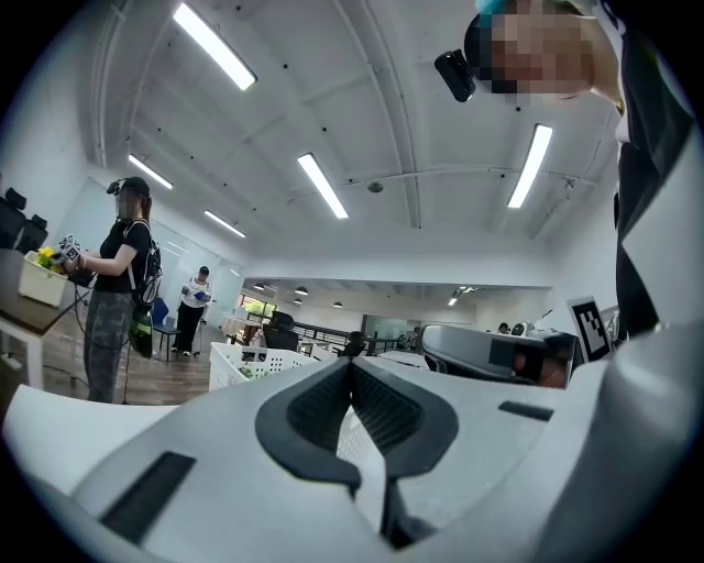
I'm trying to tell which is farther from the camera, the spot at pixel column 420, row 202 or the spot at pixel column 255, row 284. The spot at pixel column 255, row 284
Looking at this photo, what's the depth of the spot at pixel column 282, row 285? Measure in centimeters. 541 centimeters
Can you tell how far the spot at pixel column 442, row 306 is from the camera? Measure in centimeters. 497 centimeters
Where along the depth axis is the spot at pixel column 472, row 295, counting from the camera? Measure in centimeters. 478 centimeters
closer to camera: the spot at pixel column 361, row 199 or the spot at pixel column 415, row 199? The spot at pixel column 415, row 199
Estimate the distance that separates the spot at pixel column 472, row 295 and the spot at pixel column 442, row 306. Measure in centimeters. 112 centimeters
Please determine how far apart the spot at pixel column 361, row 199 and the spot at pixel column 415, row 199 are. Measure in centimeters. 113 centimeters
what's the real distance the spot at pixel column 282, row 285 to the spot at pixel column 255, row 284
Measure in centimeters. 95 centimeters
